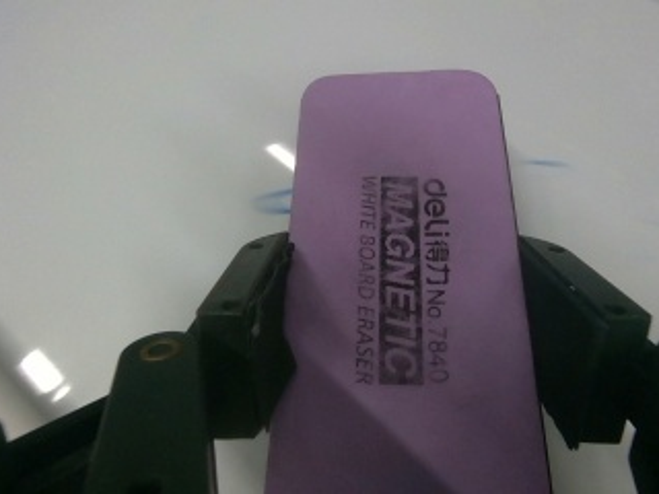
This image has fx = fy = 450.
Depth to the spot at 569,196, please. 13.1 centimeters.
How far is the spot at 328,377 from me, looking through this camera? 7.9 centimeters.
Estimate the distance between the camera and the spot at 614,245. 12.4 centimeters.
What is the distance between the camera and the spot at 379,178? 9.0 centimeters.
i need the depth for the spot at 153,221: 13.8 centimeters.
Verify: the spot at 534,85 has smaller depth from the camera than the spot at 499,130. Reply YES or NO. NO.
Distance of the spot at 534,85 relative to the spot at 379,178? 9.3 centimeters.
